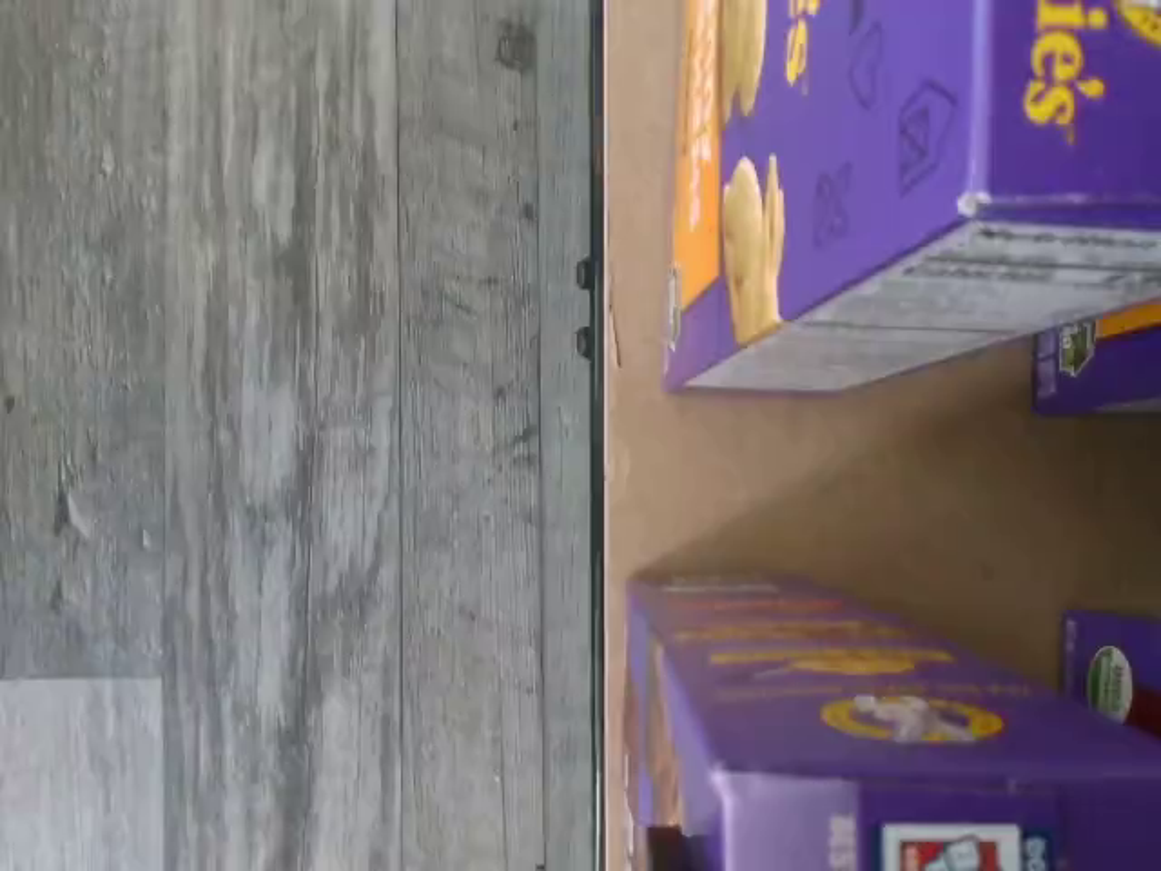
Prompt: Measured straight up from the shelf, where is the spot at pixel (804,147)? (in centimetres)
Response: 14.6 centimeters

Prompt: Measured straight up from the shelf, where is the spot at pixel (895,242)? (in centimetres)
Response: 18.1 centimeters

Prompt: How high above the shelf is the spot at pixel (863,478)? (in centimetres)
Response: 0.0 centimeters

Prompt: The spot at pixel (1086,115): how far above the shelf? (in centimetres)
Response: 20.1 centimeters

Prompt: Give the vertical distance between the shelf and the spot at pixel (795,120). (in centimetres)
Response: 14.2 centimeters

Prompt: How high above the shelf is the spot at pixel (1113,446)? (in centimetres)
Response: 0.0 centimeters

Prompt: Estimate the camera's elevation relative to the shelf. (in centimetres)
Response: 30.6 centimeters

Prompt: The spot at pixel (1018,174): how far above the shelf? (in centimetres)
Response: 20.1 centimeters

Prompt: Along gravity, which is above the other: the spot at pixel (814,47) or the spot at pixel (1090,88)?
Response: The spot at pixel (1090,88)

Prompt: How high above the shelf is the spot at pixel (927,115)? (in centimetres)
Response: 19.0 centimeters

